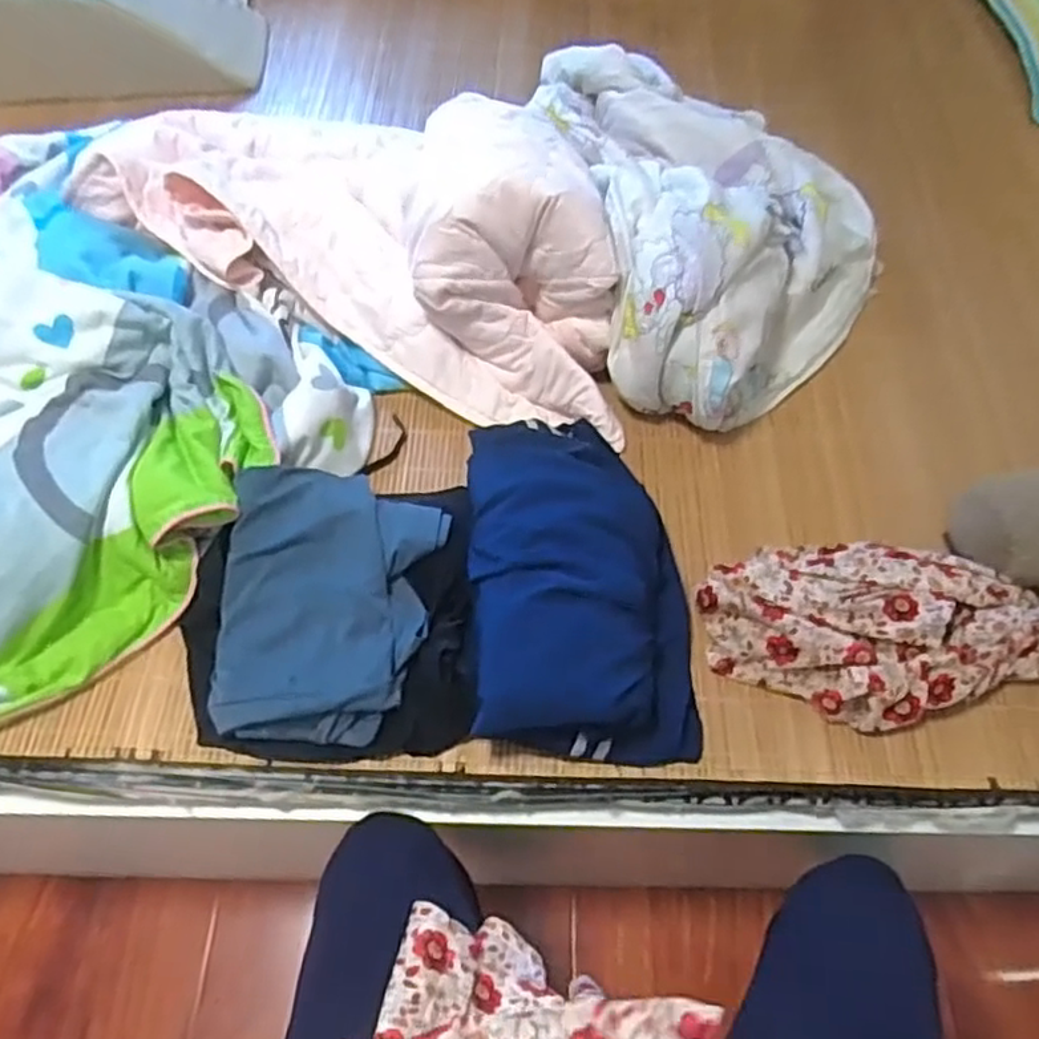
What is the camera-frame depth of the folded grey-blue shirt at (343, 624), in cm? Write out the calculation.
Edge pixels: (352, 476), (313, 744)
Physical size parallel to the image plane ≈ 24.7 cm
Apparent size = √((352 - 313)² + (744 - 476)²) = 271 px
Focal length ≈ 830 px
Distance = focal length × physical size / apparent size = 830 × 24.7 / 271 = 75.6 cm
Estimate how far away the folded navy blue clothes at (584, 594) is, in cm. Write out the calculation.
Edge pixels: (580, 423), (586, 760)
Physical size parallel to the image plane ≈ 31.2 cm
Apparent size = √((586 - 580)² + (760 - 423)²) = 337 px
Distance = focal length × physical size / apparent size = 830 × 31.2 / 337 = 76.8 cm
